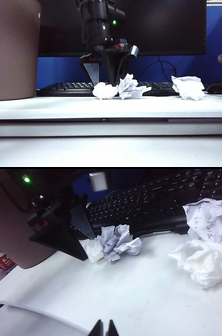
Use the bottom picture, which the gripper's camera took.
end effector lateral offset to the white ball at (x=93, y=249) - 4.3 centimetres left
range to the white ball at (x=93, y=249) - 31.0 centimetres
